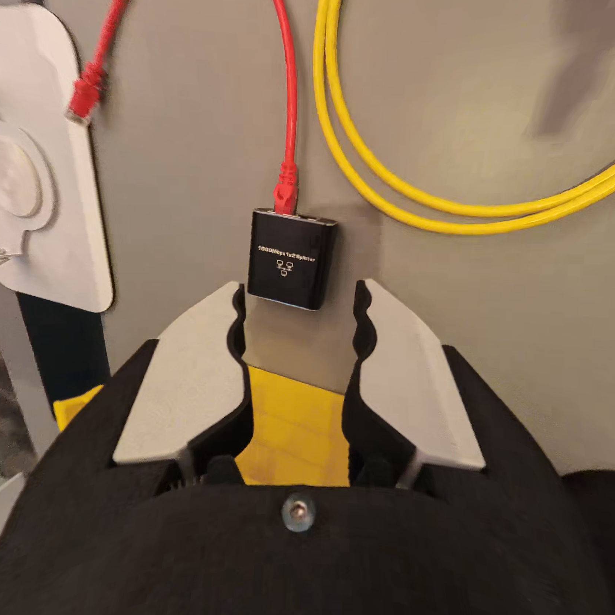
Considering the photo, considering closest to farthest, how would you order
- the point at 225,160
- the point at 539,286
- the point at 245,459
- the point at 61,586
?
the point at 61,586 < the point at 539,286 < the point at 225,160 < the point at 245,459

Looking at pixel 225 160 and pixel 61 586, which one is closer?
pixel 61 586

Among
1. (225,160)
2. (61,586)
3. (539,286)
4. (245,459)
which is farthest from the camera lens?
(245,459)

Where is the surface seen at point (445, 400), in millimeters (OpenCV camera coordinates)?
(34, 23, 75)

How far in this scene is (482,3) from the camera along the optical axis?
5.37 inches

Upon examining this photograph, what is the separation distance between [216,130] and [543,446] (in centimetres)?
30.3

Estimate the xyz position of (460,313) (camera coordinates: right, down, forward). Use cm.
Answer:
(9.6, 0.3, 18.8)

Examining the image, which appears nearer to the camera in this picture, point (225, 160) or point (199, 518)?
point (199, 518)

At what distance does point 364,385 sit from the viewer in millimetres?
78

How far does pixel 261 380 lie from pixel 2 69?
1.006 ft

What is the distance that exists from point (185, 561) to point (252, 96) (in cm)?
21.4

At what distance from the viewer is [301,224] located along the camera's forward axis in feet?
0.58

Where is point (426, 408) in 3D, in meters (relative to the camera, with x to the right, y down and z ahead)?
(0.029, 0.024, 0.073)

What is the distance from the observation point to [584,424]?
191 mm

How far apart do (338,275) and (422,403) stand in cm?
13.7

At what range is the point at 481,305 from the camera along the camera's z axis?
18.3 centimetres

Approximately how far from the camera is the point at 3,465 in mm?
2402

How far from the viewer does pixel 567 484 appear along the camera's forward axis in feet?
0.66

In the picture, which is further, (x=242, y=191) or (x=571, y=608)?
(x=242, y=191)

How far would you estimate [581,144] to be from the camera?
0.14 meters

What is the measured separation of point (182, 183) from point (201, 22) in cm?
9.3

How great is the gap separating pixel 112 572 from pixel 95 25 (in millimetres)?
290

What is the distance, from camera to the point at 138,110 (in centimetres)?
20.2
